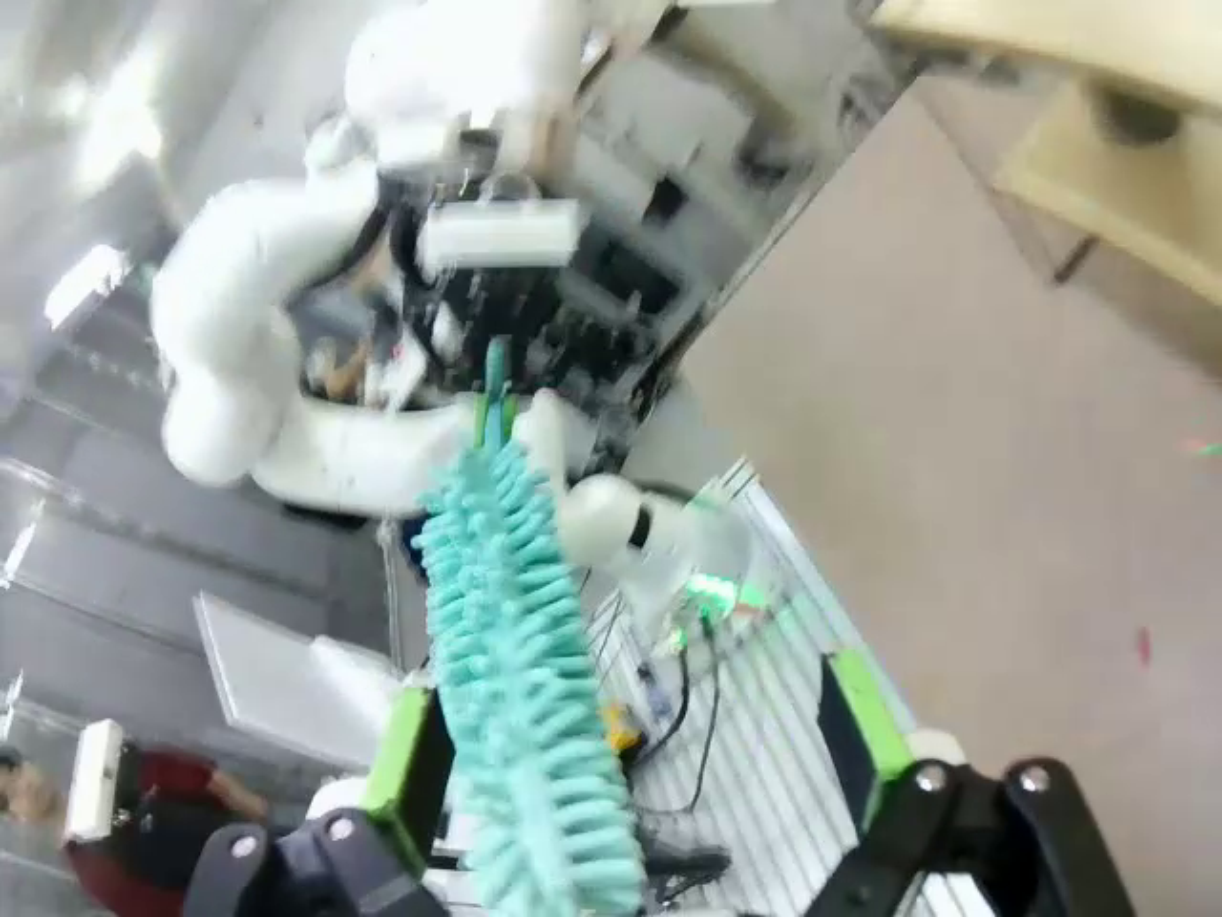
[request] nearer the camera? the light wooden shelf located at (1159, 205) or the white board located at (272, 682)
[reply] light wooden shelf
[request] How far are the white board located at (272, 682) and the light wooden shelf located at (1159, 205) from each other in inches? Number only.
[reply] 41.2
